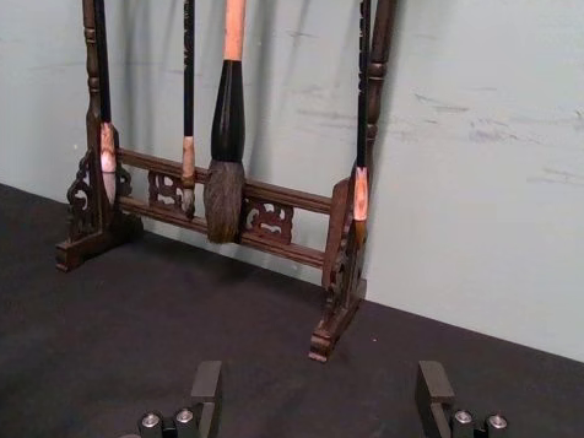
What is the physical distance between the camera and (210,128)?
449mm

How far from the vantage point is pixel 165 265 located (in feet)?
1.51

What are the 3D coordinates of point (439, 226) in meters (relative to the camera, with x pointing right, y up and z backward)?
(0.117, -0.006, -0.379)

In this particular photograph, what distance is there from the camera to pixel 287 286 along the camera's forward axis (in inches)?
17.35

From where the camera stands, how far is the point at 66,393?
30.3 cm

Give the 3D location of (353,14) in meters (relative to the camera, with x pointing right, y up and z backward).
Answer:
(0.047, 0.154, -0.362)

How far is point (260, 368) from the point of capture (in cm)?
33.6

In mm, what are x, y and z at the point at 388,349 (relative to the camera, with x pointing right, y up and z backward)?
(73, -99, -365)

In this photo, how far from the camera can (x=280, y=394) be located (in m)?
0.32

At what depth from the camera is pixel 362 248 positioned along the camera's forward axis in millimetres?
380

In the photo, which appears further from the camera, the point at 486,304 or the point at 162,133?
the point at 162,133

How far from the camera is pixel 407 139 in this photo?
370mm

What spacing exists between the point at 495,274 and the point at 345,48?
0.21 metres

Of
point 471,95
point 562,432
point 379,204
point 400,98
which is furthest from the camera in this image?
point 379,204

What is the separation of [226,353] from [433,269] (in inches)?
7.00

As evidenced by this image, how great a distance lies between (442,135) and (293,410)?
0.723 feet

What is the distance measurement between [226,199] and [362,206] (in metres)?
0.10

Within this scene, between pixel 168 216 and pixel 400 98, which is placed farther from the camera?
pixel 168 216

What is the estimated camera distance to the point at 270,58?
1.322 feet

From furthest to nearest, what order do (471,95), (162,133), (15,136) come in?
(15,136) > (162,133) > (471,95)

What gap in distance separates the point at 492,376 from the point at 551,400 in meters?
0.04

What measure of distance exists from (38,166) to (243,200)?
1.127 ft

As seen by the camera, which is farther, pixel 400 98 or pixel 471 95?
pixel 400 98
